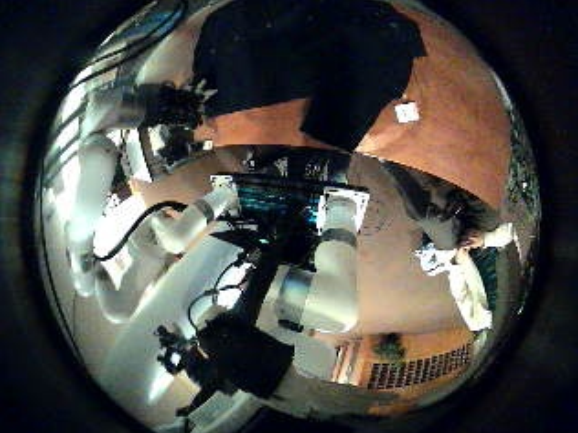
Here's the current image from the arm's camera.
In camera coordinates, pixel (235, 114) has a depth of 30.0 centimeters.
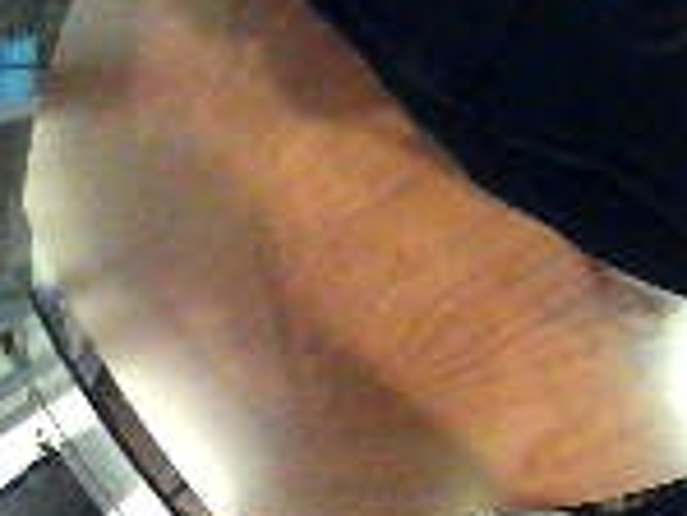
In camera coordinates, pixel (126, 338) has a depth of 35.9 centimeters.
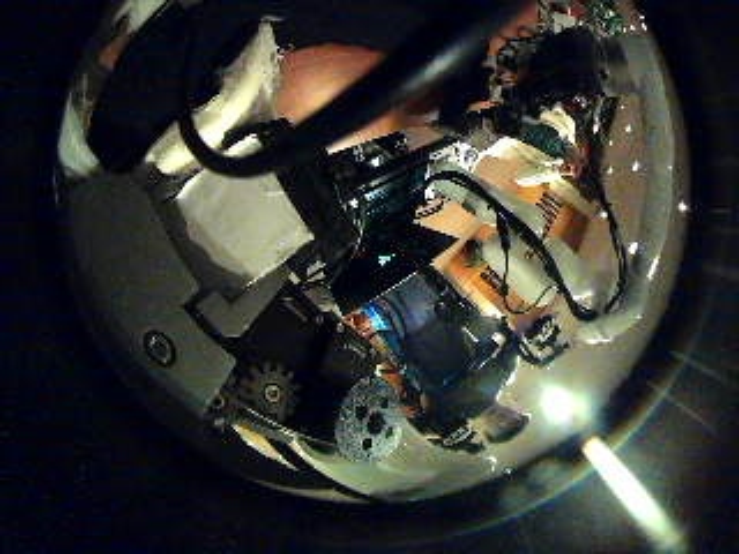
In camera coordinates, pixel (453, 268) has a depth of 413.8 centimeters.
